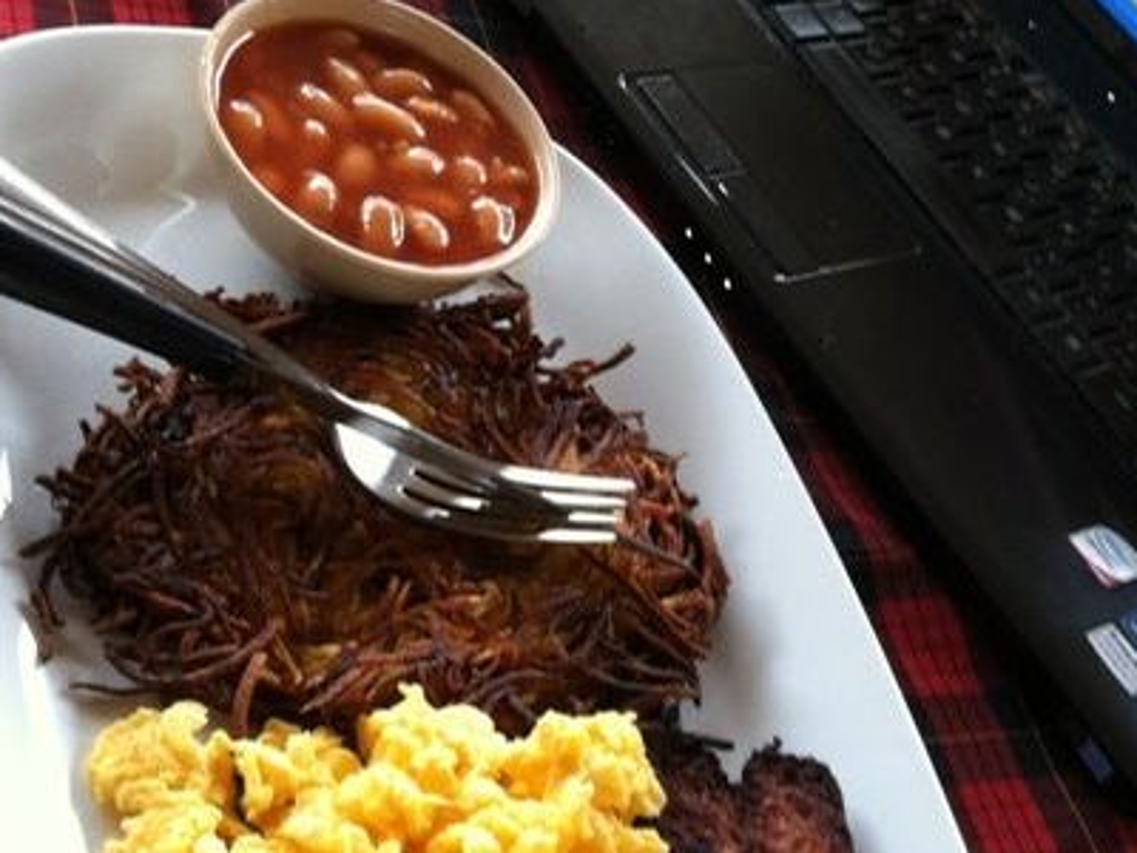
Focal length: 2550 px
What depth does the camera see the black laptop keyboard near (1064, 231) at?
The black laptop keyboard near (1064, 231) sits about 28.3 inches away.
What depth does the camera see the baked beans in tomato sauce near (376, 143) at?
The baked beans in tomato sauce near (376, 143) sits about 23.8 inches away.
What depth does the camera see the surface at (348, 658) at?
The surface at (348, 658) sits about 21.5 inches away.
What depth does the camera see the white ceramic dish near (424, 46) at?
The white ceramic dish near (424, 46) sits about 24.8 inches away.
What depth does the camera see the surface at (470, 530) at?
The surface at (470, 530) sits about 22.4 inches away.
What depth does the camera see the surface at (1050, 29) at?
The surface at (1050, 29) sits about 30.2 inches away.
